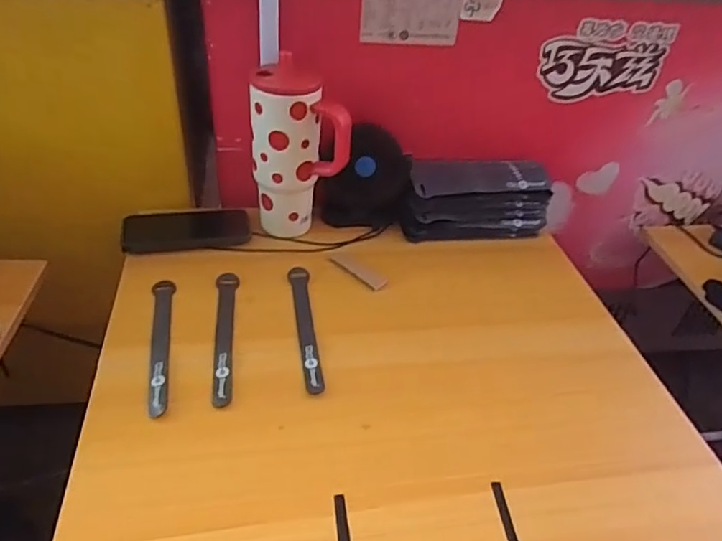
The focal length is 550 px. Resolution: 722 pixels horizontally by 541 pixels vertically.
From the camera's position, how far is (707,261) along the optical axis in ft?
2.758

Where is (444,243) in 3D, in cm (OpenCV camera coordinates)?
(11.6, -3.8, 77.1)

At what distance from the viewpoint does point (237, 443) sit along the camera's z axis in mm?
511

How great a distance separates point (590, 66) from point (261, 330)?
0.573m

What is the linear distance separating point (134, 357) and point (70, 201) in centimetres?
47.1

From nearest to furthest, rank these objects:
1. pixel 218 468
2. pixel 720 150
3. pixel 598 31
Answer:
1. pixel 218 468
2. pixel 598 31
3. pixel 720 150

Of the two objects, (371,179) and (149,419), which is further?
(371,179)

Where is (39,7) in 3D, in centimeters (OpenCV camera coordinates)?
(-44.6, -36.5, 76.2)

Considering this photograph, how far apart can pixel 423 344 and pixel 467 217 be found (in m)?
0.254

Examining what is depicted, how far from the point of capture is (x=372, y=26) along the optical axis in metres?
0.701

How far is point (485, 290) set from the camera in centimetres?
68.0

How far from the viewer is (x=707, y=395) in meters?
1.342

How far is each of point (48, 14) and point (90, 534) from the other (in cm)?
70.1

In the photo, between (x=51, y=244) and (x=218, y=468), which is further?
(x=51, y=244)

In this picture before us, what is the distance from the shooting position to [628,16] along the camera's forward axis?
0.727m

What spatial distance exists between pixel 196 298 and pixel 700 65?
0.761 meters

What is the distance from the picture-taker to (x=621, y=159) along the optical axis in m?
0.881

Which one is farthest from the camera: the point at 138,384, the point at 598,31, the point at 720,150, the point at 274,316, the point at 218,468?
the point at 720,150

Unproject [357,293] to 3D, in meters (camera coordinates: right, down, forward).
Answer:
(-0.005, 0.029, 0.681)

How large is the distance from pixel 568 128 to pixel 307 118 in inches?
16.10

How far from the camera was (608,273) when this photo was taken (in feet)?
3.406

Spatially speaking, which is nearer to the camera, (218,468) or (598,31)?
(218,468)

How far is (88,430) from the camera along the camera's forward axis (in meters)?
0.498
